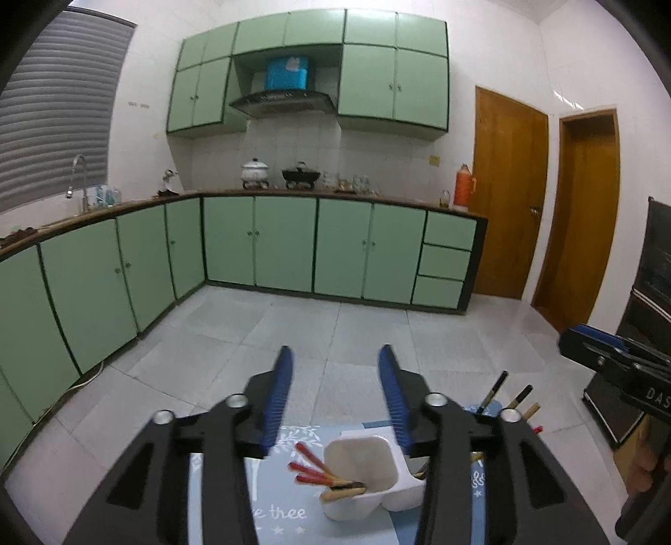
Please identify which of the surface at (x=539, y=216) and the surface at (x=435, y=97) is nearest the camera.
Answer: The surface at (x=435, y=97)
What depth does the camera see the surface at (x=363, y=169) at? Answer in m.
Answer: 2.02 m
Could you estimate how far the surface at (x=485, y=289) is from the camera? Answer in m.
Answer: 2.29 m
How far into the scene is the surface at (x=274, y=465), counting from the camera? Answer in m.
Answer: 0.29 m
